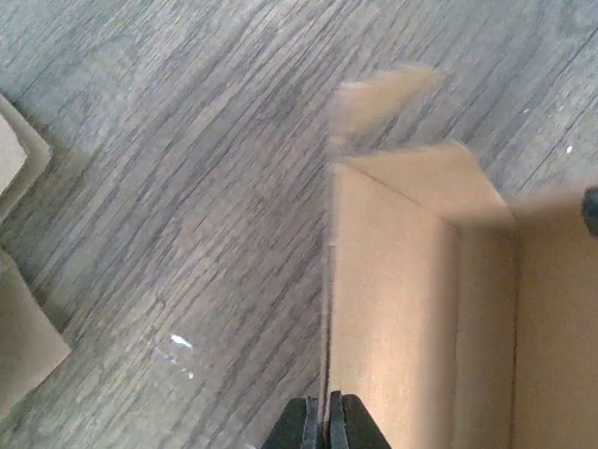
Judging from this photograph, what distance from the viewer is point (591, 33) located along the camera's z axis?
0.734 feet

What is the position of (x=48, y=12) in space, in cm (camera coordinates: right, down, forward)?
(-12.5, -10.6, 24.4)

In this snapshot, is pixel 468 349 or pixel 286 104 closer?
pixel 468 349

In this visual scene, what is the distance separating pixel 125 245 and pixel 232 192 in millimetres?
60

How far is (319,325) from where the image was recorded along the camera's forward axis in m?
0.226

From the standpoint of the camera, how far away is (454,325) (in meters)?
0.199

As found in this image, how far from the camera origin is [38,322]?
21.5 cm

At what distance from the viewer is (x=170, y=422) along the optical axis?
229 mm

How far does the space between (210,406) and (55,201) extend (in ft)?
0.421

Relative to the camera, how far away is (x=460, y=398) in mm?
199

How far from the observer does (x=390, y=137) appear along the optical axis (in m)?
0.228

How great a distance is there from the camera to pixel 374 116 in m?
0.230

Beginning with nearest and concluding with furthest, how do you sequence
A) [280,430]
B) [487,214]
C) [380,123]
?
[280,430]
[487,214]
[380,123]

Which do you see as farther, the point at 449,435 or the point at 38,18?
the point at 38,18

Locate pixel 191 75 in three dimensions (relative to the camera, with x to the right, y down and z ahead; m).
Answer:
(-0.053, -0.073, 0.237)

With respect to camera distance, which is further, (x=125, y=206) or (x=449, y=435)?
(x=125, y=206)

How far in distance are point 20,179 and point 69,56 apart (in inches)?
2.73

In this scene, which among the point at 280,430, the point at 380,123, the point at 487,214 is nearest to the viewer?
the point at 280,430

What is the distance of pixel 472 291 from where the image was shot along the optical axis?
204 millimetres

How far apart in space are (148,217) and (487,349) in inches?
6.86

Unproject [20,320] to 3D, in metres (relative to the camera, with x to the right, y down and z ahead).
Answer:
(-0.128, 0.045, 0.217)

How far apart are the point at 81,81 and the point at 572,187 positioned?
248 mm

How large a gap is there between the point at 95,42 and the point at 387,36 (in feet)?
0.475
